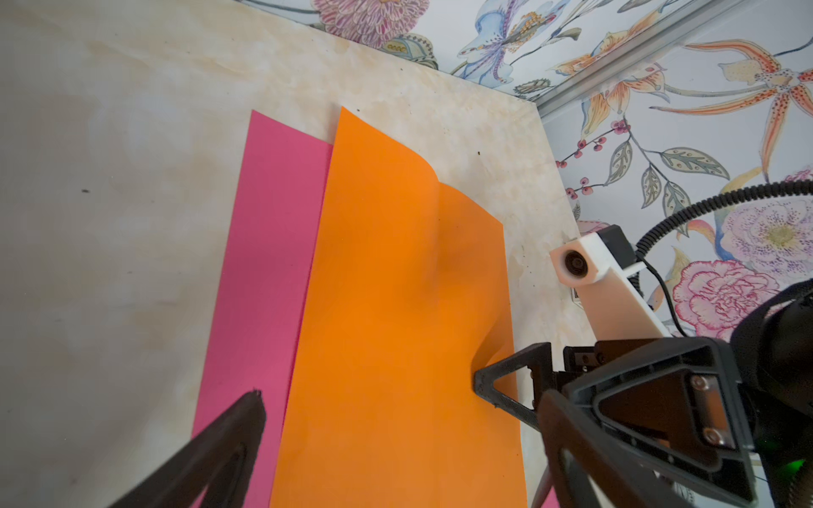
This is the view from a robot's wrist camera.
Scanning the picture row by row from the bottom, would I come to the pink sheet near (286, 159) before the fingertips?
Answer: no
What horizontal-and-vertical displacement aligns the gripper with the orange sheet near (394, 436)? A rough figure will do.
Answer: left 5 mm, down 72 mm
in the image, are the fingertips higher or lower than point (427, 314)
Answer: lower
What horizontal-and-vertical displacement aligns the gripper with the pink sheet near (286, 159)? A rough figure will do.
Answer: left 63 mm, up 58 mm
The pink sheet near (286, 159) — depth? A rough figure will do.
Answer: 155 mm
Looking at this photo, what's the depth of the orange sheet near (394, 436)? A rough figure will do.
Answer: 159 mm
